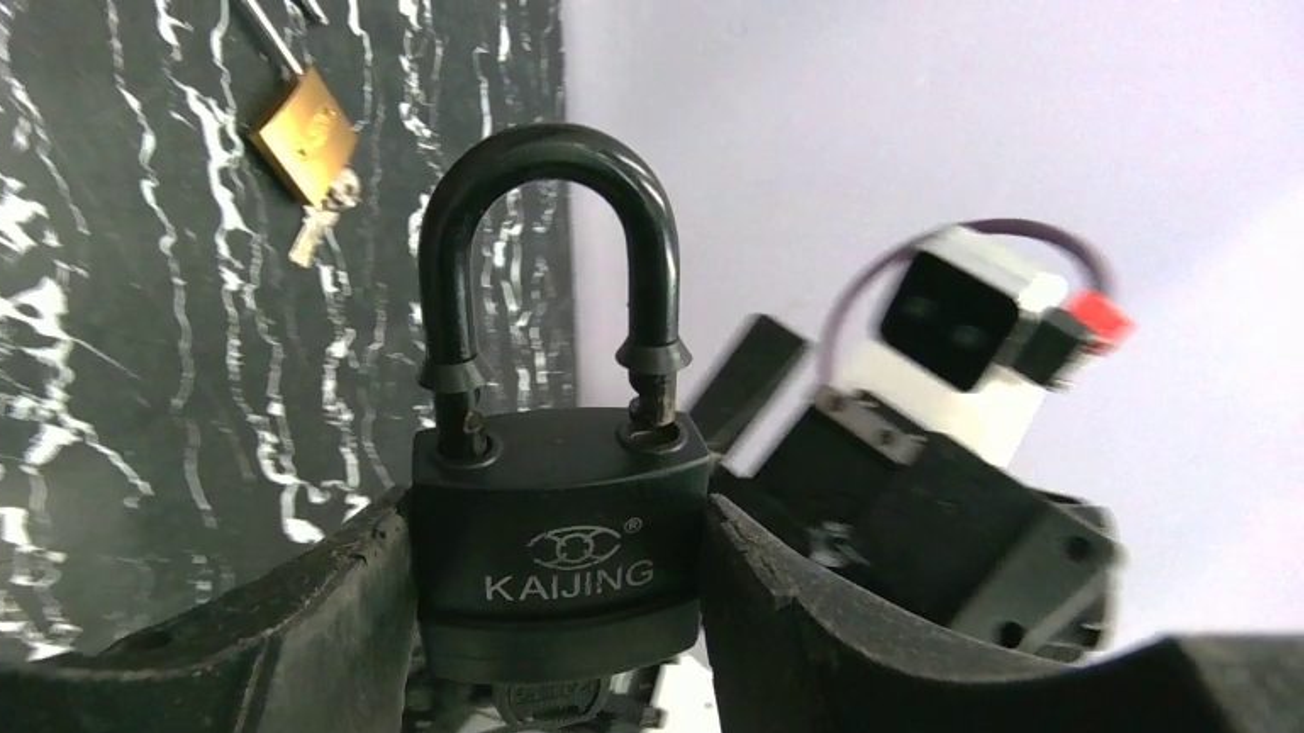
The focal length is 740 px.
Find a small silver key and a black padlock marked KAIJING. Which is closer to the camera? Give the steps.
Small silver key: at (343, 199), depth ≈ 40.8 cm
Black padlock marked KAIJING: at (557, 492), depth ≈ 12.2 cm
Comparison: 12.2 < 40.8
Closer: black padlock marked KAIJING
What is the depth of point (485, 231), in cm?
56.0
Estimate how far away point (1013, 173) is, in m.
0.584
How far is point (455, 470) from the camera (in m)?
0.125
